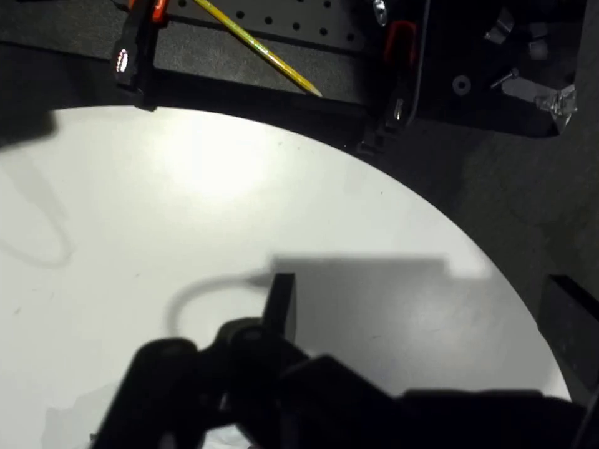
### Distance, the surface at [368, 138] to the clamp seen at [134, 50]?
221 mm

### Distance, the surface at [555, 102] to the surface at [477, 322]?
245 mm

### Distance, the surface at [27, 249] to the surface at [541, 194]?
1307 mm

### Distance, the surface at [163, 270] to the surface at [216, 173]?
112 mm

### So how far away from us is the clamp seen at [134, 50] in this picture?
377 mm

### Camera-to-surface at [163, 270] range?
472 mm

### From the camera, how far is the surface at [555, 102]?
388 mm

### In this picture, how far from the camera is the surface at [216, 173]?
471 mm

